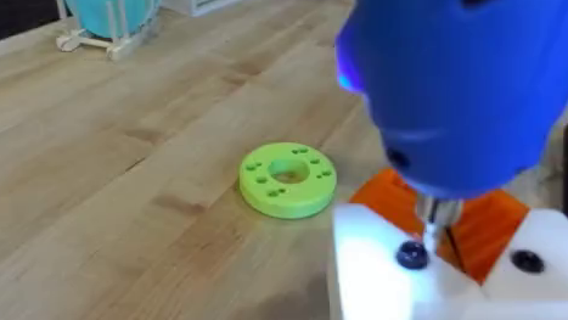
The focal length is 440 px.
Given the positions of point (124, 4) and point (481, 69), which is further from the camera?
point (124, 4)

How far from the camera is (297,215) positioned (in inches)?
15.05

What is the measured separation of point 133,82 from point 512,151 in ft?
1.670

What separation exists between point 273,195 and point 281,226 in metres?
0.028

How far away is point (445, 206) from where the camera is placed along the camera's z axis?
0.117 metres

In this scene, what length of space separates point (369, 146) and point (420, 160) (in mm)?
372

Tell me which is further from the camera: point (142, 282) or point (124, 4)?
point (124, 4)

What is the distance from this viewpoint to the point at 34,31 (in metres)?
0.632

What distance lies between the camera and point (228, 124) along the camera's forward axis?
0.490 m

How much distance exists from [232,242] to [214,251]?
0.053ft

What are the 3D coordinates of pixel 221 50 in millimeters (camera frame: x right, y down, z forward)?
(-87, -155, 630)

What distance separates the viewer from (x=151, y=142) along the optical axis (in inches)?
17.98

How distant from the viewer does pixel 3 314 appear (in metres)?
0.307

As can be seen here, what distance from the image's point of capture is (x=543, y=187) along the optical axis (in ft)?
1.454

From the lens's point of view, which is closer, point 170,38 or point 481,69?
point 481,69

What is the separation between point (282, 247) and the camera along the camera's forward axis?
0.363 m

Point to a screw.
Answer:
(412, 254)

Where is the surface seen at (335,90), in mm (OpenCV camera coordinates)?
(67, -90, 568)
